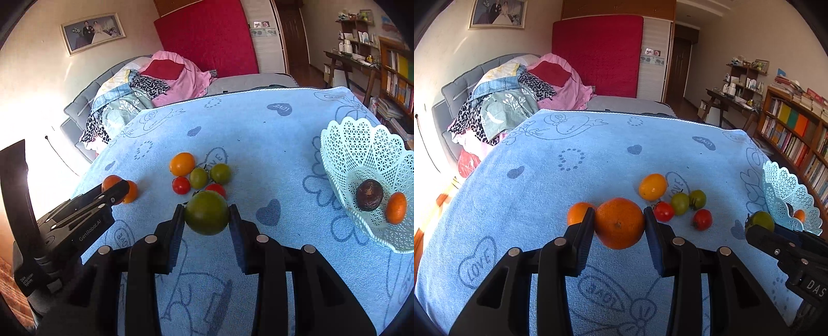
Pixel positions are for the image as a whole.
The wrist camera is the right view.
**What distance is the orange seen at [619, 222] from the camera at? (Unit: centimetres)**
10.5 cm

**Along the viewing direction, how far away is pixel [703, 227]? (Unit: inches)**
7.0 in

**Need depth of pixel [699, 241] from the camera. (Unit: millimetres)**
174 mm

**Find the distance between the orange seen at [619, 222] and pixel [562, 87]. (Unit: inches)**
63.7 in

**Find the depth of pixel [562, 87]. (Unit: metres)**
1.353 m

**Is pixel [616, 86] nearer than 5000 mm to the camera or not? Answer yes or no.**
yes

